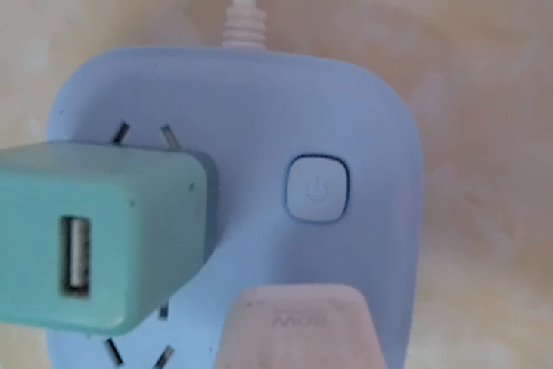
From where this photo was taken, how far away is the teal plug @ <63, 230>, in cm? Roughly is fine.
8 cm
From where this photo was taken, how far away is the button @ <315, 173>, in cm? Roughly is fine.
12 cm
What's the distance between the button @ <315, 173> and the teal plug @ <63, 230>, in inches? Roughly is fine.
2 in
